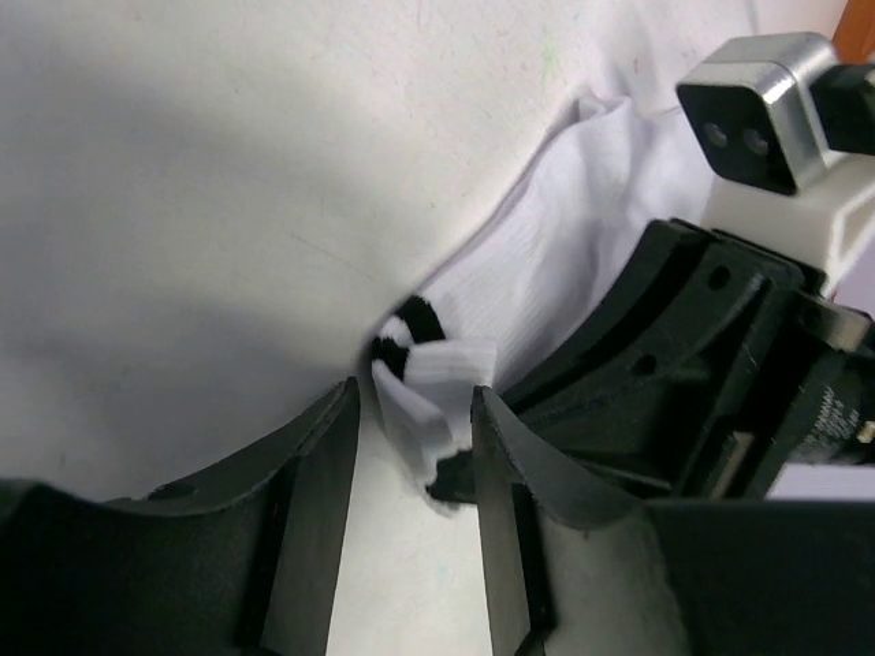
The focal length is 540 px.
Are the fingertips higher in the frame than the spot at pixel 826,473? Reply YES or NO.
YES
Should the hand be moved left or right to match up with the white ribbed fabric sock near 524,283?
right
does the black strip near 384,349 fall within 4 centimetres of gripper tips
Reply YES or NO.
YES
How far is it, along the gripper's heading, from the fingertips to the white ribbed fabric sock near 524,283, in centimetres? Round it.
6 centimetres
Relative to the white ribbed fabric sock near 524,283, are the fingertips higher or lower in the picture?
lower
